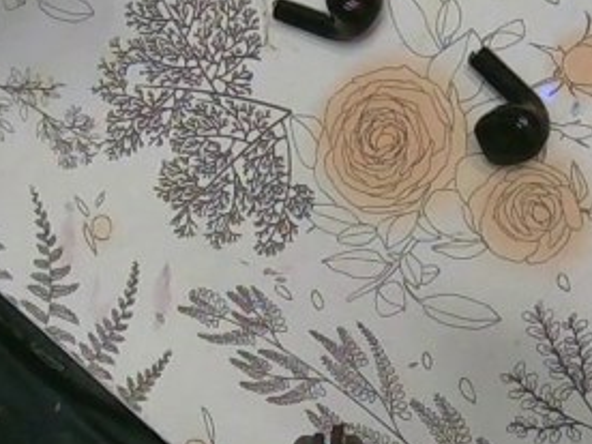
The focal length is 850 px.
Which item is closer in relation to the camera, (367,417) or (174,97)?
(367,417)

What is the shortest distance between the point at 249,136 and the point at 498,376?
96mm

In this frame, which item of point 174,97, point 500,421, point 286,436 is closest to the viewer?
point 500,421

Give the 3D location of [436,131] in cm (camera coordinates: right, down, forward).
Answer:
(3.7, -2.3, 22.4)

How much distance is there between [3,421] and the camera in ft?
0.886

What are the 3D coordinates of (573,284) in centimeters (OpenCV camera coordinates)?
(7.0, 1.6, 20.8)

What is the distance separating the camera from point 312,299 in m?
0.233

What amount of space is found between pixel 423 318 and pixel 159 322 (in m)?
0.079

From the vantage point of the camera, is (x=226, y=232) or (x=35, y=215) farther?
(x=35, y=215)

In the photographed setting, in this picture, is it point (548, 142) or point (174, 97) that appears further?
point (174, 97)

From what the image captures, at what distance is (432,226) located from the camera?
8.75 inches

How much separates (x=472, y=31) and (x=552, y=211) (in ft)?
0.167

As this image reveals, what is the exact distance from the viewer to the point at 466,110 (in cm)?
22.2

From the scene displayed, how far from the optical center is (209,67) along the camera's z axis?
24.9 cm

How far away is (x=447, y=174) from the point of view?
22.2 centimetres

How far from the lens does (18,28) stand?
0.900 feet

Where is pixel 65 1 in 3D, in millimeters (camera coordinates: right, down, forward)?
(-69, -65, 269)

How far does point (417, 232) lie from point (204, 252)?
0.204 feet

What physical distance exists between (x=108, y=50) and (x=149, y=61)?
0.047ft

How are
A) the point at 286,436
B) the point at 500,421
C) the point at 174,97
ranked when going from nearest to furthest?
1. the point at 500,421
2. the point at 286,436
3. the point at 174,97

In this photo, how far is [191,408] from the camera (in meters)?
0.243

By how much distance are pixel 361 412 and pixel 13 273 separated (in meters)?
0.120

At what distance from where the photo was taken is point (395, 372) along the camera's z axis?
22.2 centimetres
